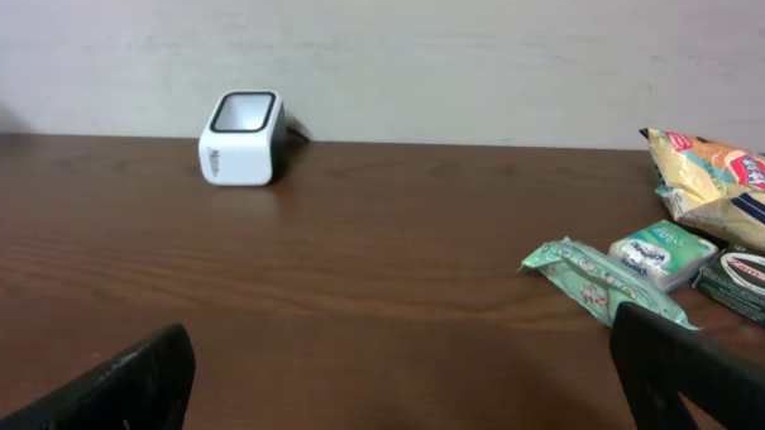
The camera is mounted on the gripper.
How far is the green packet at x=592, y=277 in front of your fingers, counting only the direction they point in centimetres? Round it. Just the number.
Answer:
18
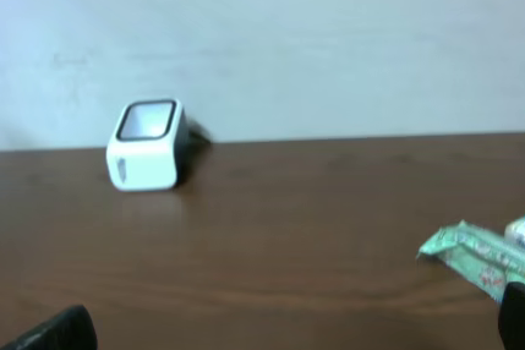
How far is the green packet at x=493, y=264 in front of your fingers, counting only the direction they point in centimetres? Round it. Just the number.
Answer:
18
